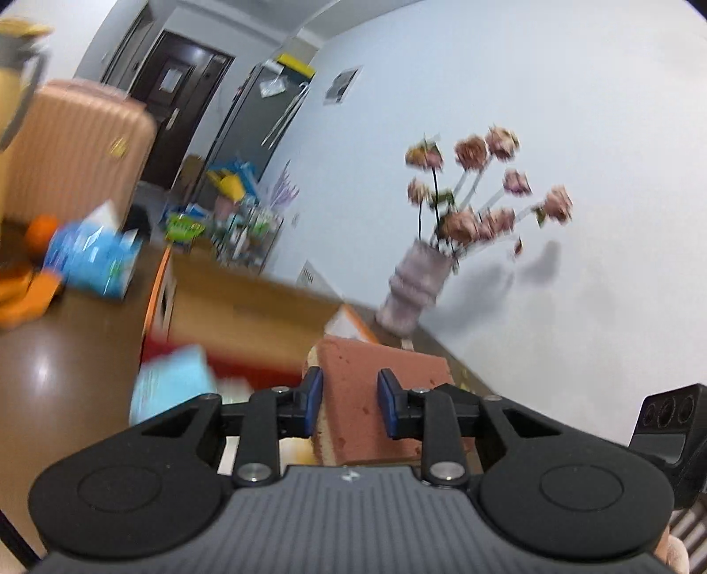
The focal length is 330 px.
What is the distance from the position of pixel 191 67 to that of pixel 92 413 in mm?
4801

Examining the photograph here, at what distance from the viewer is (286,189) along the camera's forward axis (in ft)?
7.619

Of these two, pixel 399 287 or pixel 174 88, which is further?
pixel 174 88

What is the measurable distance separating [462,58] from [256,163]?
2.192 metres

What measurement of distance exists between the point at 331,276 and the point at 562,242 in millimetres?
1055

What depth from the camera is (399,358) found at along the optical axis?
0.547 feet

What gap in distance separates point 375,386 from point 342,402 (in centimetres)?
2.0

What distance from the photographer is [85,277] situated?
0.325 meters

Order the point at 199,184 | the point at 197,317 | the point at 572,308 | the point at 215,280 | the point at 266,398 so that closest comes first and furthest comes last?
the point at 266,398
the point at 197,317
the point at 215,280
the point at 572,308
the point at 199,184

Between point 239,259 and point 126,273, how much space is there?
1.874 metres

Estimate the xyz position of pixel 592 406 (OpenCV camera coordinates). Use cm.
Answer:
(55.4, 25.7, 58.0)

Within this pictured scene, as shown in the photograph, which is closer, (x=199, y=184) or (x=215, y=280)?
(x=215, y=280)

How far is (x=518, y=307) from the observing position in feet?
2.636

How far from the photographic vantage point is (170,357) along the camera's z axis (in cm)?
27.0

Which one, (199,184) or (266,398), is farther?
(199,184)

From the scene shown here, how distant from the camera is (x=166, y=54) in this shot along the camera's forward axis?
298.7 cm

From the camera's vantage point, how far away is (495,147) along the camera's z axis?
60.2 cm

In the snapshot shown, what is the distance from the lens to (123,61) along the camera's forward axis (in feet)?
7.535

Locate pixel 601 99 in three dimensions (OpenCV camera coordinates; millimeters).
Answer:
(757, -595, 649)

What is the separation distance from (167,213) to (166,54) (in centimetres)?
255.5

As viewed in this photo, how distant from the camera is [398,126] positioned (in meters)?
1.428

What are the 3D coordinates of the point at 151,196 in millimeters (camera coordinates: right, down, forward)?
(-2467, -1211, 3400)

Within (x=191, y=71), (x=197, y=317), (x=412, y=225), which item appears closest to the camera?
(x=197, y=317)
